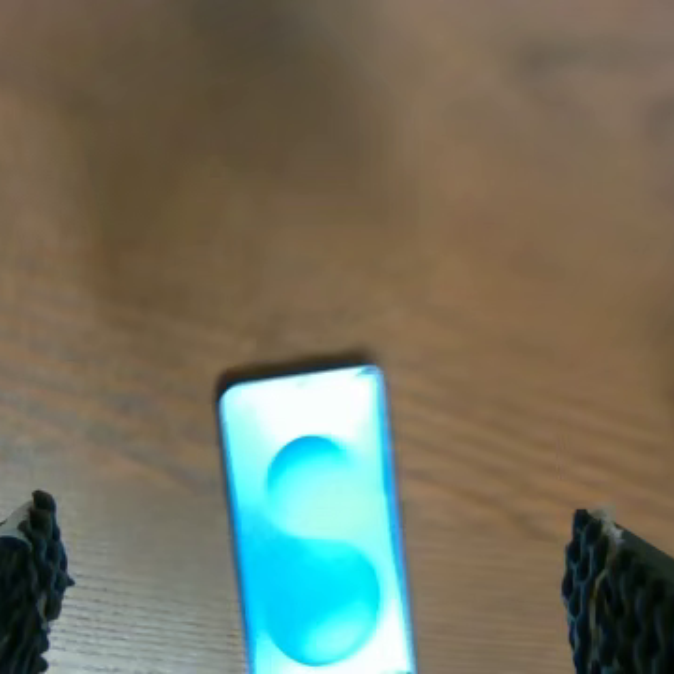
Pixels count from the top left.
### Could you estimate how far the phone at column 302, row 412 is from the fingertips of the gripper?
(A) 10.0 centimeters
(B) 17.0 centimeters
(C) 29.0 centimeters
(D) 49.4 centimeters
B

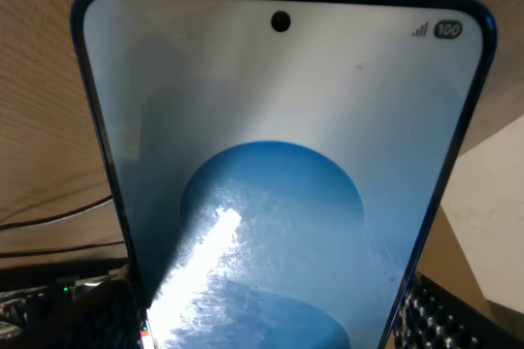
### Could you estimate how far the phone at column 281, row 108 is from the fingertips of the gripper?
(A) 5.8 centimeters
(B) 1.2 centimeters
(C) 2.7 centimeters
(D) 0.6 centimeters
A

